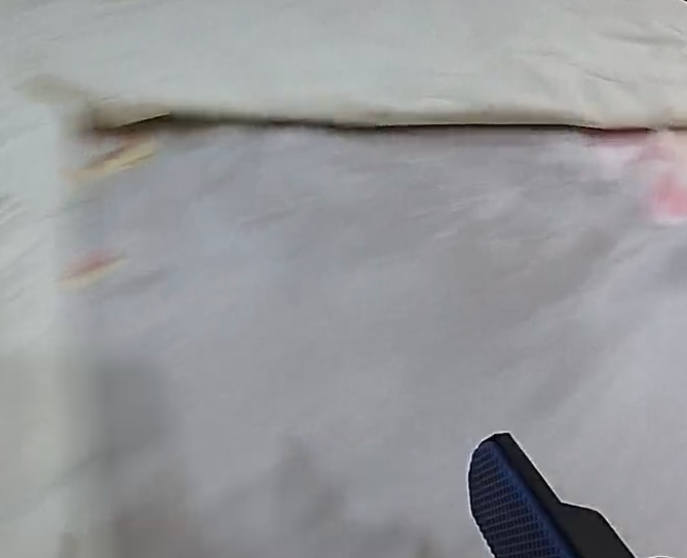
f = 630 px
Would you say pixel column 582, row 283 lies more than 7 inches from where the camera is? Yes
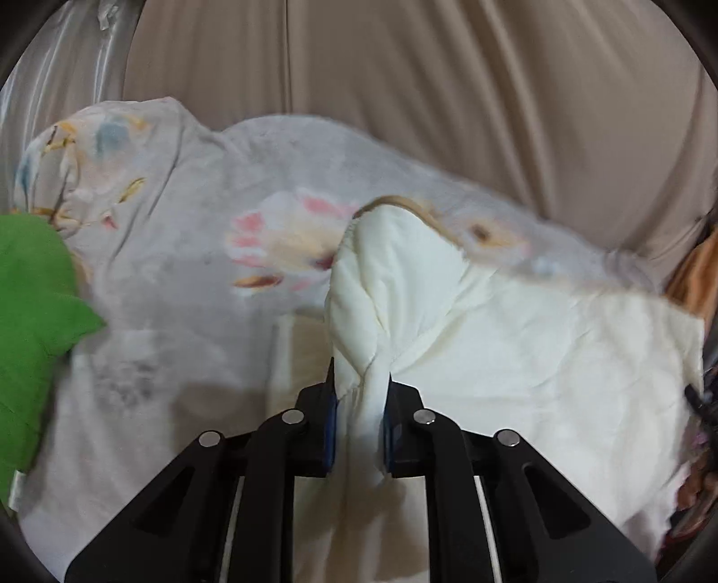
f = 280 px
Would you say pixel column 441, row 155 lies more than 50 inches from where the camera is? No
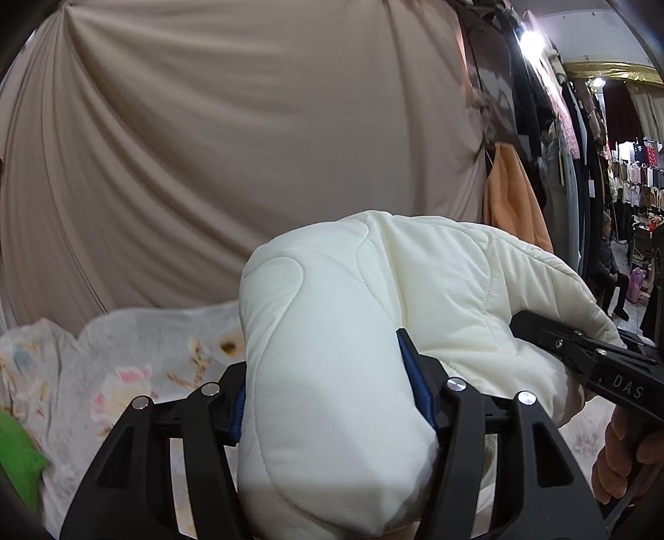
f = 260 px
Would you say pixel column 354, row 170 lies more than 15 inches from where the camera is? Yes
